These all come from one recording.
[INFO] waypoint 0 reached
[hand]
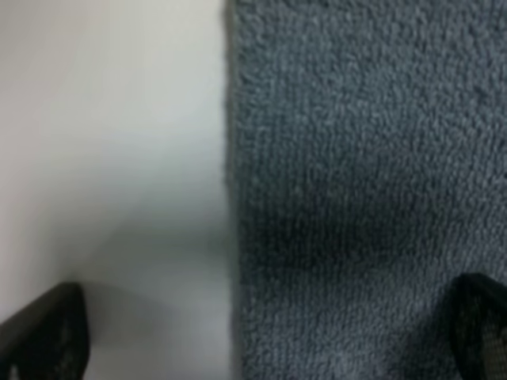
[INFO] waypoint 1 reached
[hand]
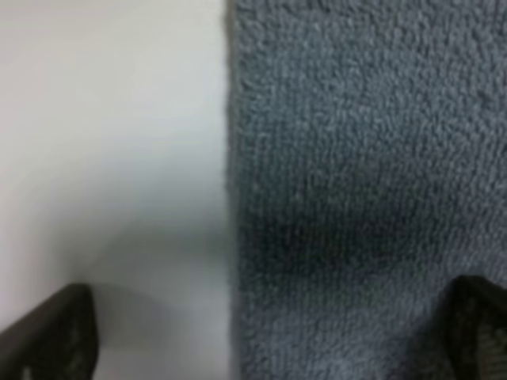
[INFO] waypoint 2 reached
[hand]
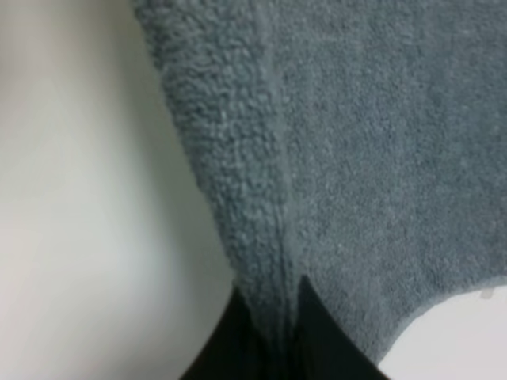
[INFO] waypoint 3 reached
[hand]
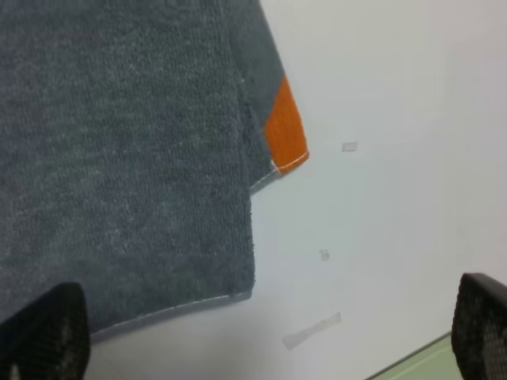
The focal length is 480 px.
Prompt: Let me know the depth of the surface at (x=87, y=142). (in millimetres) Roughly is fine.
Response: 224 millimetres

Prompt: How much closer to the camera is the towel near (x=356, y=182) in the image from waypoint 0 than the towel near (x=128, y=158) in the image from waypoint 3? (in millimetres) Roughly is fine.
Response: 126 millimetres

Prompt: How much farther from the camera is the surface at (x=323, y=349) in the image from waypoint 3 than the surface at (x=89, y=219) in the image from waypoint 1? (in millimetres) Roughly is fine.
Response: 207 millimetres

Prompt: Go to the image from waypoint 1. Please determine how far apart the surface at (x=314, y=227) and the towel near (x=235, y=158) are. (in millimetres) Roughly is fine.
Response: 24 millimetres

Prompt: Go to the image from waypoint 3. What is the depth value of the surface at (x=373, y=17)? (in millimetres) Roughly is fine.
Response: 262 millimetres

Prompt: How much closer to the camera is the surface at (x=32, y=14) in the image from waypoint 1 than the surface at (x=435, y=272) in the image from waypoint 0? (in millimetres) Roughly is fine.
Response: 22 millimetres

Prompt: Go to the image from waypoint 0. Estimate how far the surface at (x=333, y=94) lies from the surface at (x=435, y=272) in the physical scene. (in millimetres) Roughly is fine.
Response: 50 millimetres

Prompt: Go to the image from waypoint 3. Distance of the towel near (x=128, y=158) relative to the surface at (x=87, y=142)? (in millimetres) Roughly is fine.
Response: 20 millimetres

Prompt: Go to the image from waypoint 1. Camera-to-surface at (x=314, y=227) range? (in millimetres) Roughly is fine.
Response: 110 millimetres

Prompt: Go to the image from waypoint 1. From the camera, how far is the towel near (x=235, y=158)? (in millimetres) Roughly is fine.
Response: 105 millimetres

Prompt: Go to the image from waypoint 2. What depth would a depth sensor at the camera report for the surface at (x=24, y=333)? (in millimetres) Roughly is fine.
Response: 236 millimetres

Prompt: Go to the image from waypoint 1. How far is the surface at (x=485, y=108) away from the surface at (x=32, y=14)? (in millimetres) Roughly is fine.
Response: 93 millimetres

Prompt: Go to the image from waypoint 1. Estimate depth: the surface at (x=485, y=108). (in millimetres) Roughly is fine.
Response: 102 millimetres

